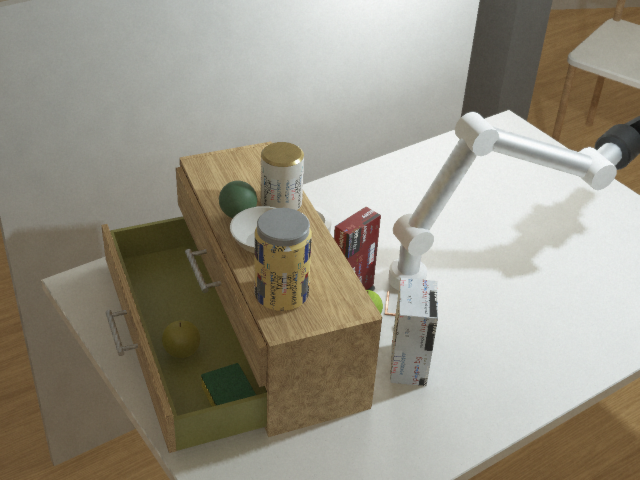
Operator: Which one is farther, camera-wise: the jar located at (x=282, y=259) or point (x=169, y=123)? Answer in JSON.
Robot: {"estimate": "point (x=169, y=123)"}
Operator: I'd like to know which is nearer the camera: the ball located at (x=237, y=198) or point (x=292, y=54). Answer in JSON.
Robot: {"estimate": "ball located at (x=237, y=198)"}
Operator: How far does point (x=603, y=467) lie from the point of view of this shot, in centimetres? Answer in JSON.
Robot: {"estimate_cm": 246}
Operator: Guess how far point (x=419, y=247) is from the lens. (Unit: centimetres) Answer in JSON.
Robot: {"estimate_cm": 176}
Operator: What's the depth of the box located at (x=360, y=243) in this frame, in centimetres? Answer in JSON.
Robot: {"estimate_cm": 172}
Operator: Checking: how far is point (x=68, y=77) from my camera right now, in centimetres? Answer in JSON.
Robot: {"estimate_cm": 180}
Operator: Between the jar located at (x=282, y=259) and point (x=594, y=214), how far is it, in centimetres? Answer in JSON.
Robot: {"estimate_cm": 93}
